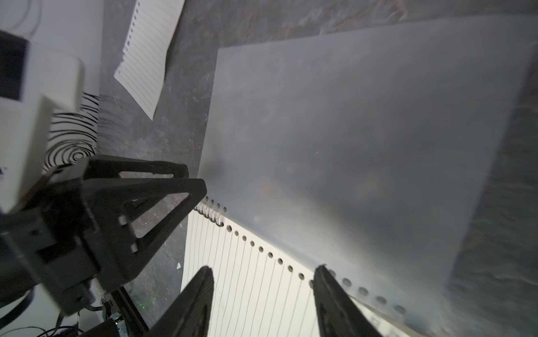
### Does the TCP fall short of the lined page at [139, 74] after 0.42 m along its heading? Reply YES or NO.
NO

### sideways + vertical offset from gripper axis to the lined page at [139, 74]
Left 0.199 m, up 0.078 m

